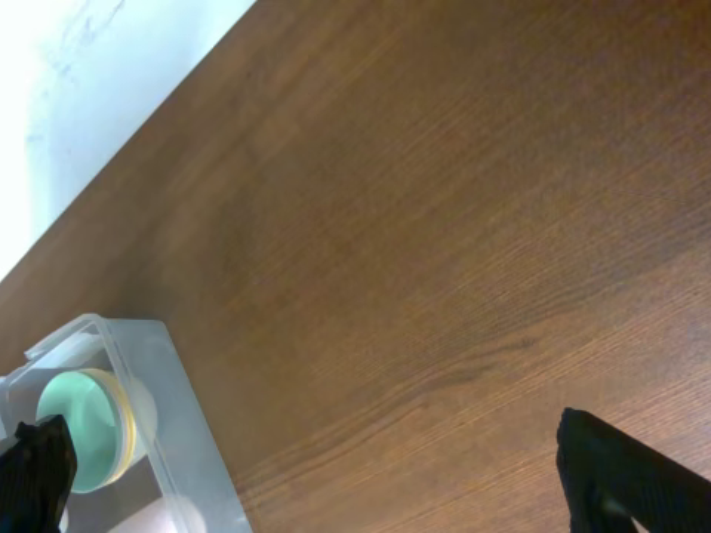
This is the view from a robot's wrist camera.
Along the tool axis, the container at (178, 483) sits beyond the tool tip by 23.5 cm.
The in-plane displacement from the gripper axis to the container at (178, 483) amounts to 11.3 cm to the left and 28.4 cm down.
